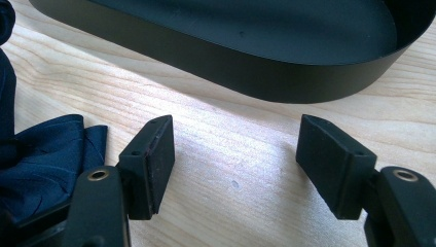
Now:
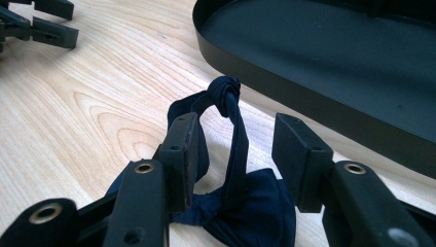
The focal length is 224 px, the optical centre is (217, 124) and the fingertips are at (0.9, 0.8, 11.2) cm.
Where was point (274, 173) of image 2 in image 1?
[83, 119]
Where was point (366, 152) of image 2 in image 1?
[202, 84]
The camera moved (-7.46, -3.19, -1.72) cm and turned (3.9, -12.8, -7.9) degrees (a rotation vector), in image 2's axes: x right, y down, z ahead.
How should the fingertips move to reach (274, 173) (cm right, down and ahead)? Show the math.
Same point in image 1: (83, 119)
Lens distortion: small
Corrected for the turn = (83, 119) rotated by (-3.9, 12.8, 7.9) degrees = (145, 121)
Parallax in x = 145 - 274 = -129 px
Pixels from centre = 145 - 217 = -72 px
Depth = (focal length × move right - pixels from centre × move ahead) / parallax = (224 × (-7.46) - (-72) × (-1.72)) / (-129) = (-1671.04 - 123.84) / (-129) = -1794.88 / (-129) = 13.9 cm
Right of the camera = (x - centre x) × depth / focal length = (274 - 217) × 13.9 / 224 = 3.5 cm
Down from the camera = (y - centre y) × depth / focal length = (173 - 124) × 13.9 / 224 = 3.0 cm
Offset = (right, down, depth) - fingertips = (3.5, 3.0, 13.9) - (0.9, 0.8, 11.2) = (2.6, 2.2, 2.7) cm
Between the fingers? no
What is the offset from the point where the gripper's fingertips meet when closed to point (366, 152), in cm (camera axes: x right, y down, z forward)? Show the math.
Same point in image 1: (202, 84)
Lens distortion: small
Corrected for the turn = (202, 84) rotated by (-3.9, 12.8, 7.9) degrees = (257, 101)
Parallax in x = 257 - 366 = -109 px
Pixels from centre = 257 - 217 = 40 px
Depth = (focal length × move right - pixels from centre × move ahead) / parallax = (224 × (-7.46) - 40 × (-1.72)) / (-109) = (-1671.04 - (-68.8)) / (-109) = -1602.24 / (-109) = 14.7 cm
Right of the camera = (x - centre x) × depth / focal length = (366 - 217) × 14.7 / 224 = 9.8 cm
Down from the camera = (y - centre y) × depth / focal length = (152 - 124) × 14.7 / 224 = 1.8 cm
Offset = (right, down, depth) - fingertips = (9.8, 1.8, 14.7) - (0.9, 0.8, 11.2) = (8.9, 1.0, 3.5) cm
Between the fingers? no
